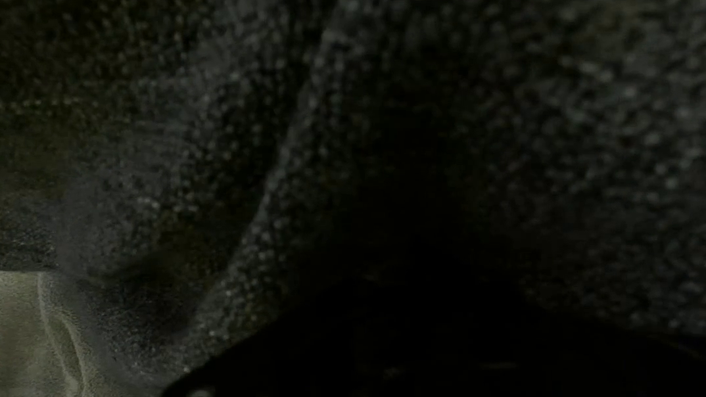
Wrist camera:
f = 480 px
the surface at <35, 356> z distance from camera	0.440 m
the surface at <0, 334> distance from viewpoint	0.441 m
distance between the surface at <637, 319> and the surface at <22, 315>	0.510 m
